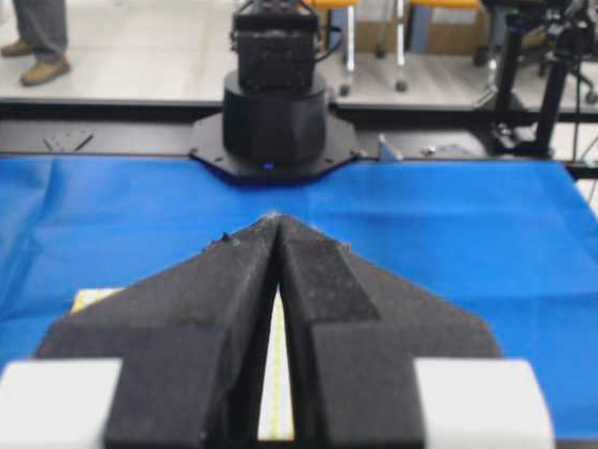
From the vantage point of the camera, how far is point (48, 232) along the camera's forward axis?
2.127 feet

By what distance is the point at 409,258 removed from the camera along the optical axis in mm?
634

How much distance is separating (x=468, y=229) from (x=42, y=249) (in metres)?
0.412

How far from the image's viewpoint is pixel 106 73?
10.055 ft

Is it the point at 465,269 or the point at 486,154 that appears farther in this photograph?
the point at 486,154

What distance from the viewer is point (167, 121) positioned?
885mm

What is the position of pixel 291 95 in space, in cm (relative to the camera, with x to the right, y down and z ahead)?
(-0.8, -13.8, 71.8)

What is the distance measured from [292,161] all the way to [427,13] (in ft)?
9.455

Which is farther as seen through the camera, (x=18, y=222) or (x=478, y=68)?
(x=478, y=68)

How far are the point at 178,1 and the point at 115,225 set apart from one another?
3783 millimetres

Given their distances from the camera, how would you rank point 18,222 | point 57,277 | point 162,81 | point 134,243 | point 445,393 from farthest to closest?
point 162,81
point 18,222
point 134,243
point 57,277
point 445,393

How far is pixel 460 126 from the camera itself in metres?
0.913

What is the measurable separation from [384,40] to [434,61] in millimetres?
272

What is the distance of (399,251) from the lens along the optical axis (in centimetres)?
64.3

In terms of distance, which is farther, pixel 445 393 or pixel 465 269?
pixel 465 269

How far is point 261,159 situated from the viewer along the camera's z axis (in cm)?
75.0

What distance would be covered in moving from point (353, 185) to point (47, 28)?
249.6 cm

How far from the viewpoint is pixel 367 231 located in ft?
2.198

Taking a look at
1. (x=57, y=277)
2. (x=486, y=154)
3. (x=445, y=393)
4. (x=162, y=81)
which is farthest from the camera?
(x=162, y=81)

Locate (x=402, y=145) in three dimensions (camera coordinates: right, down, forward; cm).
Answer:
(13.1, -10.0, 85.7)

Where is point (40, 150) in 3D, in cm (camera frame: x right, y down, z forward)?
(-31.0, -8.9, 79.9)

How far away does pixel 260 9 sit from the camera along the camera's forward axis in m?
0.668

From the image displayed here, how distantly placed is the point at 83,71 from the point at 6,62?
0.376 m
